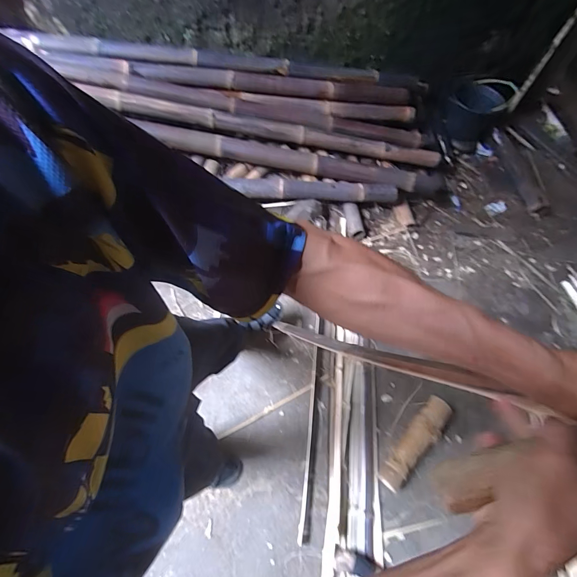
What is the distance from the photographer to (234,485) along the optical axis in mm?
1081

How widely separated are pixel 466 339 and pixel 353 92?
68.22 inches

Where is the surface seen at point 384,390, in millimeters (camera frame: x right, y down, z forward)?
(350, 370, 1228)

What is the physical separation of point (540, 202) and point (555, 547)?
181.5cm

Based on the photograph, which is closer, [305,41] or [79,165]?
[79,165]

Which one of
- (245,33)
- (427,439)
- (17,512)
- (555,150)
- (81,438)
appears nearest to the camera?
(17,512)

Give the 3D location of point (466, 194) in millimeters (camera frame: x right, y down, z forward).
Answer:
(893, -471, 1697)

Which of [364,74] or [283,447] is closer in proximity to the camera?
[283,447]

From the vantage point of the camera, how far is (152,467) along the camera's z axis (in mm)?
321

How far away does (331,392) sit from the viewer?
3.957ft

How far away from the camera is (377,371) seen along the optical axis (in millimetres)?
1250

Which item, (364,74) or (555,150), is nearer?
(364,74)

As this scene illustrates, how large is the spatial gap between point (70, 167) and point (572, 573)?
1571 millimetres

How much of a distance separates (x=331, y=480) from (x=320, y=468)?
50 millimetres

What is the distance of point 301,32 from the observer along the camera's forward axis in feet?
5.153

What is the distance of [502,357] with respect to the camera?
8.78 inches

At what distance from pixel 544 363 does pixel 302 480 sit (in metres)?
1.058

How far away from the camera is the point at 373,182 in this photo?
4.890ft

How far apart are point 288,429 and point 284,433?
1.7 cm

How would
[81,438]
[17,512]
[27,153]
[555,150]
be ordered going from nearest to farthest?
[27,153], [17,512], [81,438], [555,150]

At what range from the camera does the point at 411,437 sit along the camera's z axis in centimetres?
113.8

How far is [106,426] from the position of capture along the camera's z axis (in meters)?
0.230

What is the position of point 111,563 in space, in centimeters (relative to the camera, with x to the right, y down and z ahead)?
(-12.6, 19.6, 24.1)
